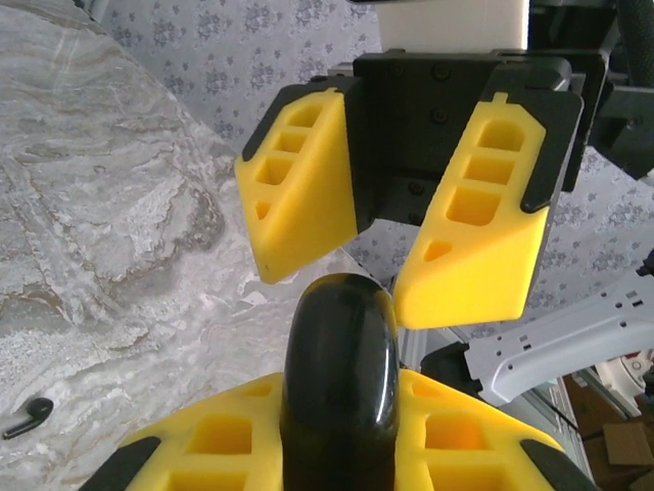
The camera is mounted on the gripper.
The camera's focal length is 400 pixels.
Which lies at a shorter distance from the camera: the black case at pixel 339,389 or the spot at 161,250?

black case at pixel 339,389

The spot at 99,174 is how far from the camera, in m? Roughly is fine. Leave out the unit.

0.46

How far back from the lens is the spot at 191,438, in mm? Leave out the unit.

62

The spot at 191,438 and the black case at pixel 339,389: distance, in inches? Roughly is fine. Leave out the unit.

1

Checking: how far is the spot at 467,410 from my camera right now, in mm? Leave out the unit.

71

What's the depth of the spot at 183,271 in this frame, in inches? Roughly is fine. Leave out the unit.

18

